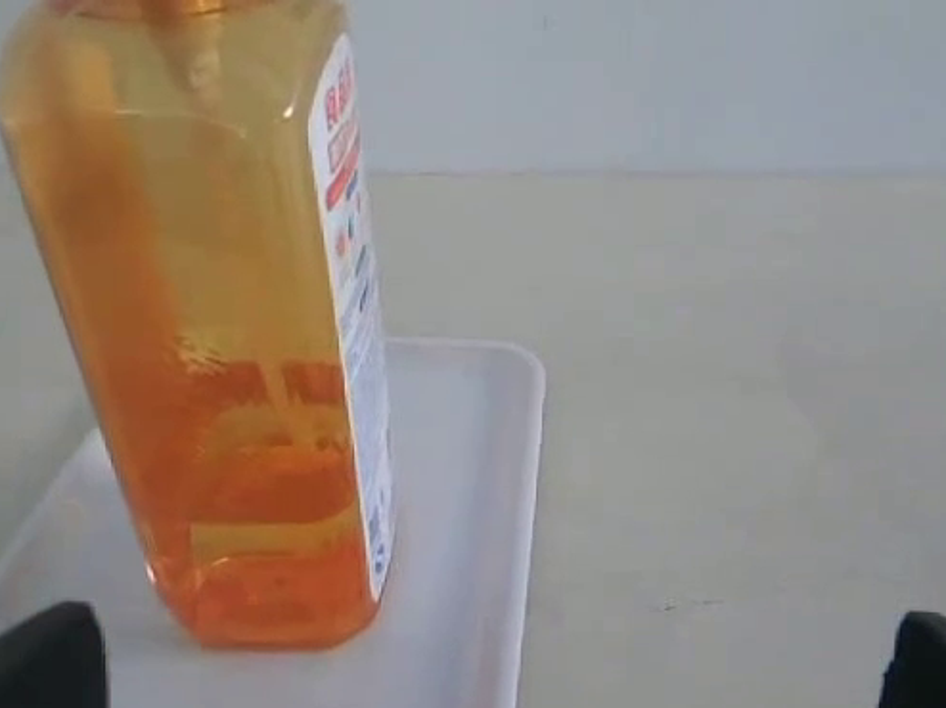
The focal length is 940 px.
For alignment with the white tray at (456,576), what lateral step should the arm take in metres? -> left: 0.017 metres
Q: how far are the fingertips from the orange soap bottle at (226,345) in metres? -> roughly 0.163 metres
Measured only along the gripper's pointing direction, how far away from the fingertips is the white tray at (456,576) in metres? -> roughly 0.211 metres
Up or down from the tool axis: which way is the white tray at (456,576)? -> down
